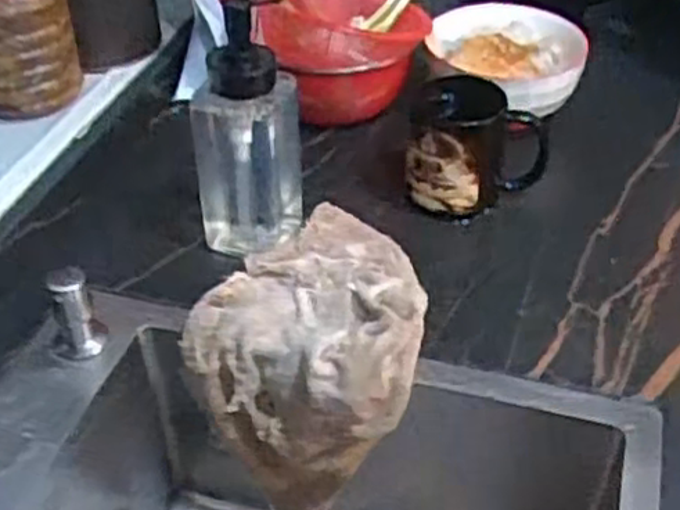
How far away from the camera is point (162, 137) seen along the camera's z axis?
35.20 inches

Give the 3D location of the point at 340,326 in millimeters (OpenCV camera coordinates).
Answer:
(0, 52, 657)

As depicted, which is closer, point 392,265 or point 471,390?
point 471,390

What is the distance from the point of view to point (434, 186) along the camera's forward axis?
761 mm

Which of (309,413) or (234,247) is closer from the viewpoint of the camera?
(309,413)

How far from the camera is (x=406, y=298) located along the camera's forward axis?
0.657m

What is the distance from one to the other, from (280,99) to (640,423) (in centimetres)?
34.6

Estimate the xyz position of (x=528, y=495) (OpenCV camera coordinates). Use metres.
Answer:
(0.155, 0.198, 0.736)

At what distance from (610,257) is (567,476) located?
18.2 centimetres

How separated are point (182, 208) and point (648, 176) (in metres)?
0.433

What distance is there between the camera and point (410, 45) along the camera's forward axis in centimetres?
83.8

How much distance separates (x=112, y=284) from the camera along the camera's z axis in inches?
28.79

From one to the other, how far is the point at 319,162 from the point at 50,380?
0.331 meters

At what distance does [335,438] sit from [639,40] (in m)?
0.553

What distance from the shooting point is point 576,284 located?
0.720 m

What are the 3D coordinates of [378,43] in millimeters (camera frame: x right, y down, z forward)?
(35, -191, 822)

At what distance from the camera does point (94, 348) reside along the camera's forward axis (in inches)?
26.27

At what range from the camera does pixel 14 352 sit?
65.2cm

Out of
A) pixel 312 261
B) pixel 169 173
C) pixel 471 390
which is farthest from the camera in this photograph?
pixel 169 173

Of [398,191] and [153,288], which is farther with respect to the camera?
[398,191]

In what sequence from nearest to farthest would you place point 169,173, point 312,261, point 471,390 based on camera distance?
point 471,390 → point 312,261 → point 169,173

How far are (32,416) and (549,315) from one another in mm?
383

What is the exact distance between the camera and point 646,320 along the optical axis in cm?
68.1
